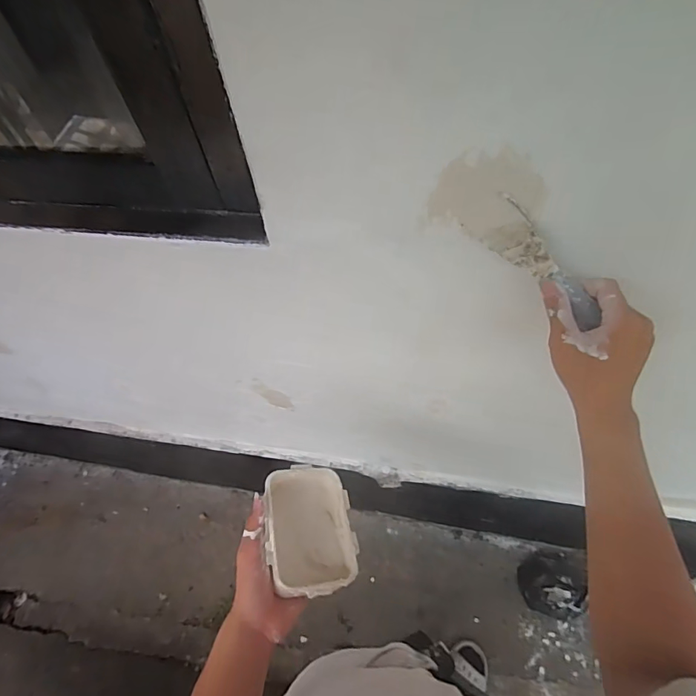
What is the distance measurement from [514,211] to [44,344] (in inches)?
47.49

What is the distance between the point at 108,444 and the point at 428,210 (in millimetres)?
1504

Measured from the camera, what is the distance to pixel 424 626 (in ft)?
4.329

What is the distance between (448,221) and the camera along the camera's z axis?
1.446ft

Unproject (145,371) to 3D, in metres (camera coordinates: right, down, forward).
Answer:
(-0.529, 0.062, 1.177)

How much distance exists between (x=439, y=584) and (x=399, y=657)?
3.253ft

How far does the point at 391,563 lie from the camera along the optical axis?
4.649ft

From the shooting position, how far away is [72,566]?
1455 millimetres

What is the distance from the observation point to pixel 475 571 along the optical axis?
4.573ft

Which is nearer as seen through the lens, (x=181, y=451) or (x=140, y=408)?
(x=140, y=408)

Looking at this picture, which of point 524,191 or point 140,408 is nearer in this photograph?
point 524,191

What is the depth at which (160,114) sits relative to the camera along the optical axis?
1.316 feet

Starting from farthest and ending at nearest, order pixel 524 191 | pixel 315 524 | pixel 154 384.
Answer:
pixel 154 384, pixel 315 524, pixel 524 191

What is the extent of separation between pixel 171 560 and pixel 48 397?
633mm

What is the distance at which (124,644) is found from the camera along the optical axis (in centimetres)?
131.0

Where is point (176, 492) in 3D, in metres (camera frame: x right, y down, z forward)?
(-0.597, 0.502, 1.567)

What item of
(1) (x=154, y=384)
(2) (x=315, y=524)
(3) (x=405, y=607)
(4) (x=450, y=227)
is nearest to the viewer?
(4) (x=450, y=227)

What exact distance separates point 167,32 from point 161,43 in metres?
0.010

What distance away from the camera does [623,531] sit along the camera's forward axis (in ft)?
1.307

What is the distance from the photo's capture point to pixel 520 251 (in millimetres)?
435

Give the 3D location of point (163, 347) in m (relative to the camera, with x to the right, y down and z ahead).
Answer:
(-0.470, -0.001, 1.143)

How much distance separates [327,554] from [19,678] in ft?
4.430
